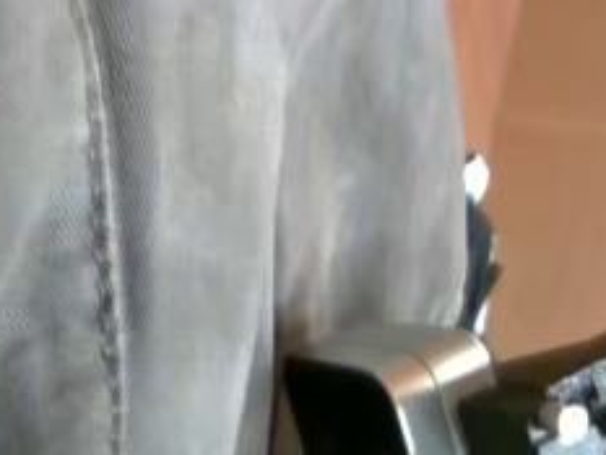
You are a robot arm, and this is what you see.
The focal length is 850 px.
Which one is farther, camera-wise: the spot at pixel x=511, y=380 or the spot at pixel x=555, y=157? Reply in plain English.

The spot at pixel x=555, y=157 is deeper.

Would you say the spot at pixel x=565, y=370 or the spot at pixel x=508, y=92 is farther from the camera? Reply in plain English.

It would be the spot at pixel x=508, y=92.

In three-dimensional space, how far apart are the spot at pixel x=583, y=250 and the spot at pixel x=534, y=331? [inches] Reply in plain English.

The distance is about 3.9 in.

